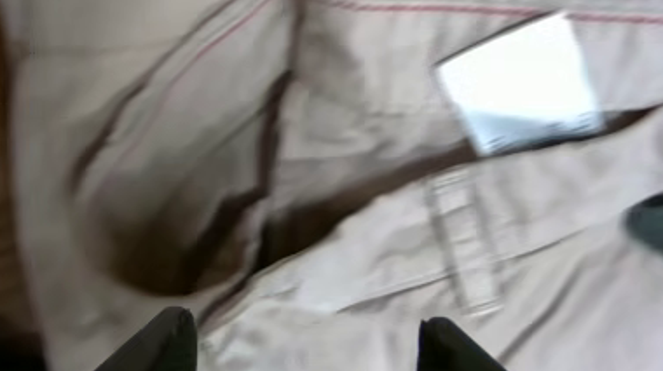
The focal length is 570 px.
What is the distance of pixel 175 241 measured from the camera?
0.744 ft

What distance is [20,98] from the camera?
7.79 inches

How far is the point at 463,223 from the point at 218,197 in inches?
3.82

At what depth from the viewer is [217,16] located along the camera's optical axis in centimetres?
20.4

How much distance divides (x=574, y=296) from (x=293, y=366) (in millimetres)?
124

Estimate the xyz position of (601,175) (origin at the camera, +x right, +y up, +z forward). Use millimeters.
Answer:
(100, 4, 214)

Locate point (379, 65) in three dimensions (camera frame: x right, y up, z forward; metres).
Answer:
(0.017, 0.043, 0.198)

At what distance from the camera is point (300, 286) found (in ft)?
0.739

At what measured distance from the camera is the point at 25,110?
7.85 inches

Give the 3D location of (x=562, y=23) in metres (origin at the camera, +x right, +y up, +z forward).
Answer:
(0.080, 0.056, 0.195)

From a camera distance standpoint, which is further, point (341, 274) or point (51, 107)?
point (341, 274)

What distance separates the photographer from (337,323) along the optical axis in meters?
0.239

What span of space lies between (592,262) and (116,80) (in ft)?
0.677

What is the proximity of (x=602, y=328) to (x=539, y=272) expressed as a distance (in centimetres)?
4.7

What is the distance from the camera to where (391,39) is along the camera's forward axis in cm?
19.5

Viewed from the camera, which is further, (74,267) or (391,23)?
(74,267)

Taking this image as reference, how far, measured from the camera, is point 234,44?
209 millimetres

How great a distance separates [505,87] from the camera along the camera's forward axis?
8.09 inches

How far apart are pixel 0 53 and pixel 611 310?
0.269 metres

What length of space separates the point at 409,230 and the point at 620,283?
3.99 inches

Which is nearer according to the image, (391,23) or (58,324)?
(391,23)
